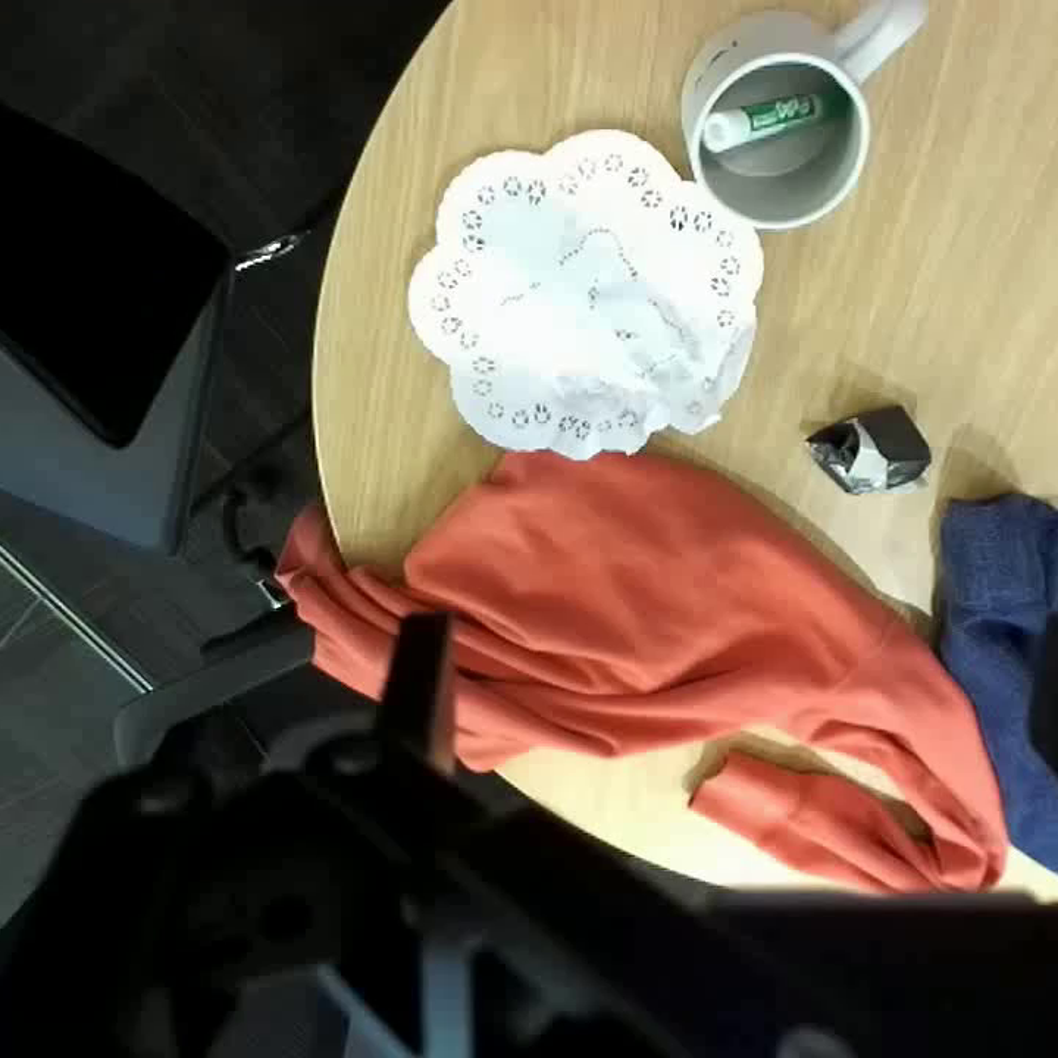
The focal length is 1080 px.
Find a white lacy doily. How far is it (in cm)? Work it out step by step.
Pixel: (591, 269)
Edge pixels: (419, 336), (760, 256)
Apparent size = √((760 − 419)² + (336 − 256)²) = 350 px
Physical size ≈ 22.6 cm
Distance from the camera = focal length × physical size ÷ apparent size = 1080 × 22.6 ÷ 350 = 69.7 cm
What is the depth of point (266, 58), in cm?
139.2
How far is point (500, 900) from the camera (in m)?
0.086
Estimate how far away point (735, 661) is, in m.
0.788
